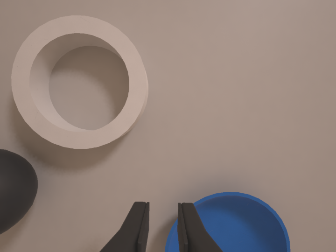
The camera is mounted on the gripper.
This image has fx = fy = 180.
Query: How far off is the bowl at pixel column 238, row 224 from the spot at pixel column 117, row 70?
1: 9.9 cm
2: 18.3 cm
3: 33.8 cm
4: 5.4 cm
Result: 2
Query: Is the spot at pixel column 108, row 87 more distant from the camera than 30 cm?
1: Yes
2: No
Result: 2
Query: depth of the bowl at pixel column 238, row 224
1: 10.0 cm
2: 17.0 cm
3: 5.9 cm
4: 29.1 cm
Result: 2
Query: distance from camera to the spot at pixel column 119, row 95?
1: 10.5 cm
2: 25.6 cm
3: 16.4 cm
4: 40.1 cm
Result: 3
